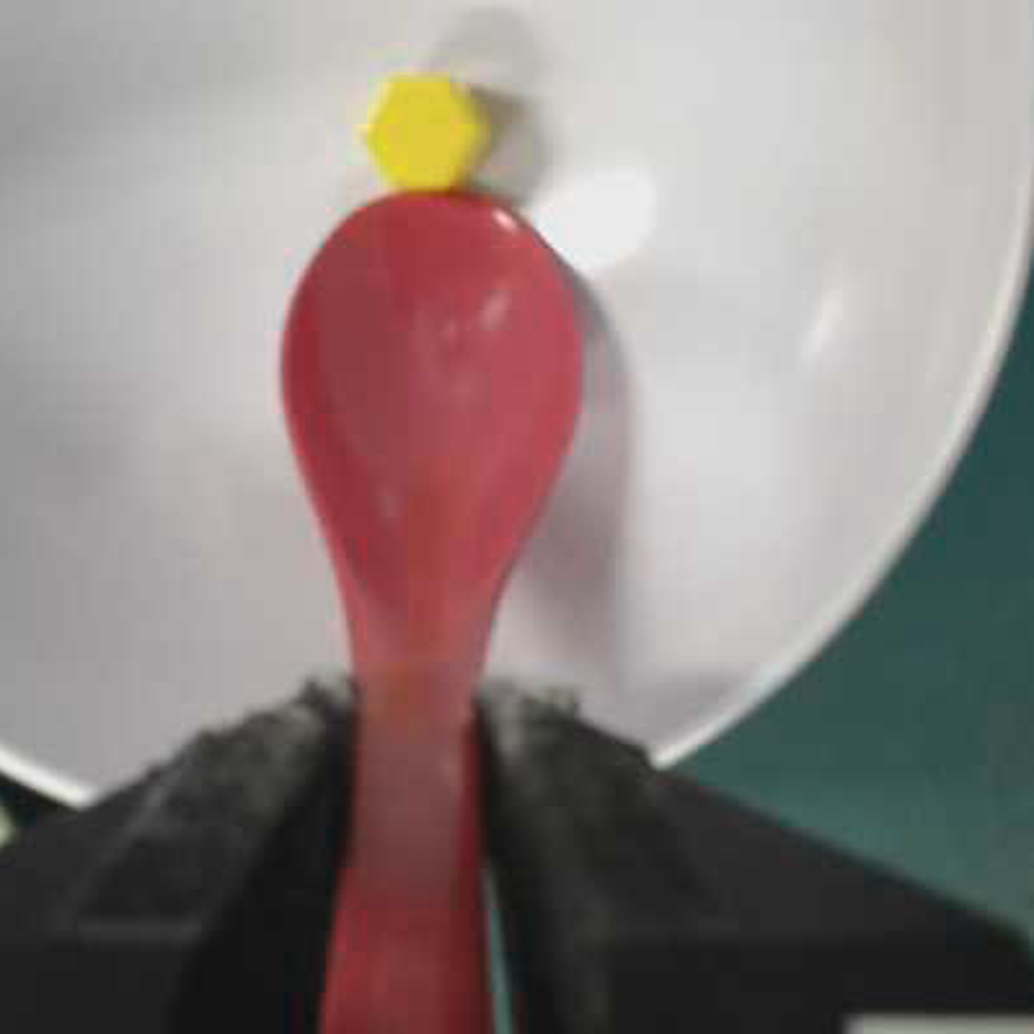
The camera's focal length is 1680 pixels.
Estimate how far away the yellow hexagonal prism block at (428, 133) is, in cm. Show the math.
Real size ≈ 1.6 cm
Edges: (365, 133), (489, 133)
Size in pixels = 489 - 365 = 124 px
Distance from the camera = focal length · real size / size in pixels = 1680 · 1.6 / 124 = 21.7 cm
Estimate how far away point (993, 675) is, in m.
0.24
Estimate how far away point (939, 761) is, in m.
0.25
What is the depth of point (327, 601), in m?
0.21
